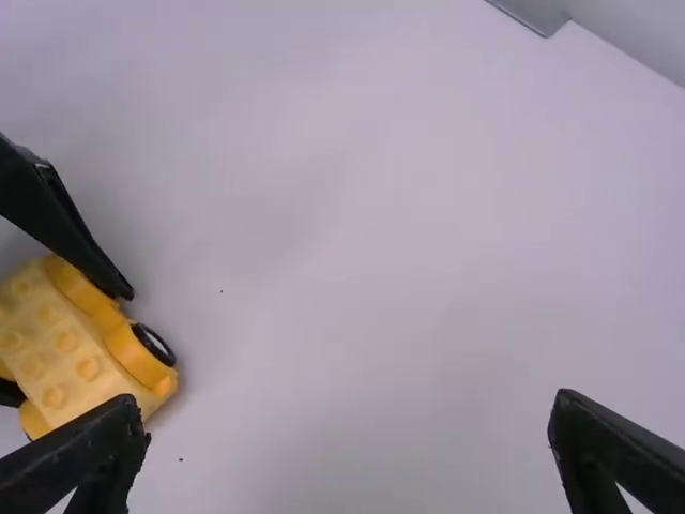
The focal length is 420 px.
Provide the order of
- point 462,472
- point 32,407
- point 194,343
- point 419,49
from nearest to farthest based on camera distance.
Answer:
point 32,407 → point 462,472 → point 194,343 → point 419,49

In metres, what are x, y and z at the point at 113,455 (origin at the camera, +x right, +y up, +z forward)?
(-0.046, -0.039, 0.084)

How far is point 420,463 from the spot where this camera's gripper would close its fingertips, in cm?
12.3

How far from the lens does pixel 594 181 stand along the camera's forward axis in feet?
0.844

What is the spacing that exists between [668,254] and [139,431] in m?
0.279

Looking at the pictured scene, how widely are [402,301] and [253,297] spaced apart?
0.080m

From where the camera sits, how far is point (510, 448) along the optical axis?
0.200m

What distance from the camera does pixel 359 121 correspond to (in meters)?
0.270

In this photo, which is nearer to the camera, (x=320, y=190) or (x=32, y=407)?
(x=32, y=407)

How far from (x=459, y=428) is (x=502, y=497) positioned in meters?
0.034

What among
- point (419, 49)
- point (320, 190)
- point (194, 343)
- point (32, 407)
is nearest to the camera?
point (32, 407)

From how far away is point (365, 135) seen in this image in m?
0.266

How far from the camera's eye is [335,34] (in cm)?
29.9

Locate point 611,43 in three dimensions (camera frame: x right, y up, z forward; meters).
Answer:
(0.208, 0.170, 0.323)

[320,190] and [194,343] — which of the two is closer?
[194,343]

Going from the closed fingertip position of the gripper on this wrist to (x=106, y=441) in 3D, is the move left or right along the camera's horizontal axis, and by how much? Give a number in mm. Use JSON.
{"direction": "left", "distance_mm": 47}

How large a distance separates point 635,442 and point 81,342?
0.190 metres

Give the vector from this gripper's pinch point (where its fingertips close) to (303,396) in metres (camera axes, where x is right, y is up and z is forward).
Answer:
(-0.021, -0.032, 0.112)

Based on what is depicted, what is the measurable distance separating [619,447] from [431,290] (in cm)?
15.8

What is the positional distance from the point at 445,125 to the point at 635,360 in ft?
0.565

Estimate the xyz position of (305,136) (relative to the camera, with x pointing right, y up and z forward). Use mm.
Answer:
(-24, 79, 265)

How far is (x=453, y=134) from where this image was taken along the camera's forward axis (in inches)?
10.56

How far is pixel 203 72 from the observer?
0.283 metres

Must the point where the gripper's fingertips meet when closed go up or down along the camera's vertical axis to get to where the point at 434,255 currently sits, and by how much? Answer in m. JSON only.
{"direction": "up", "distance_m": 0.038}

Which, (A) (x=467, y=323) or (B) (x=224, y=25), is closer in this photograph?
(A) (x=467, y=323)

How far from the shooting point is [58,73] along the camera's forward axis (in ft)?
0.918

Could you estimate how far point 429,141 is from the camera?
0.870 feet
